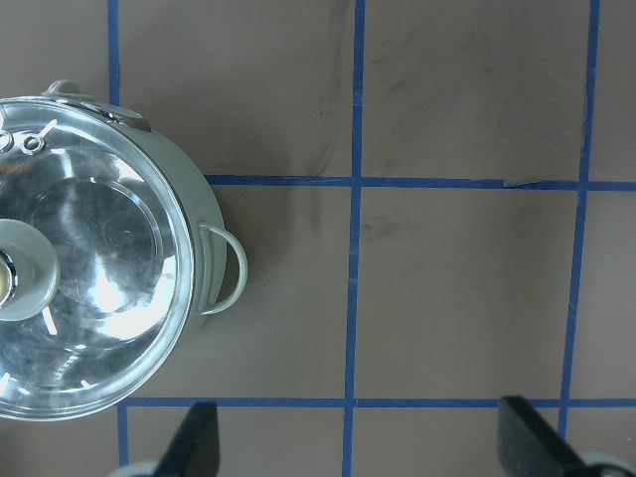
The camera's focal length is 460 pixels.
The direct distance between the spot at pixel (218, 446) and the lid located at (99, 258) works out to 12.7 inches.
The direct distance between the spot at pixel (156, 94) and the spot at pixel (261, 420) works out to 14.1 inches.
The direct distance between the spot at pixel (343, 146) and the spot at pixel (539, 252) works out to 9.2 inches.
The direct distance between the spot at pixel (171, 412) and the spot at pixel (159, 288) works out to 6.9 inches.
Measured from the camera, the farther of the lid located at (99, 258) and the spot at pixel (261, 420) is the spot at pixel (261, 420).
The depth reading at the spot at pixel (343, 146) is 18.4 inches.
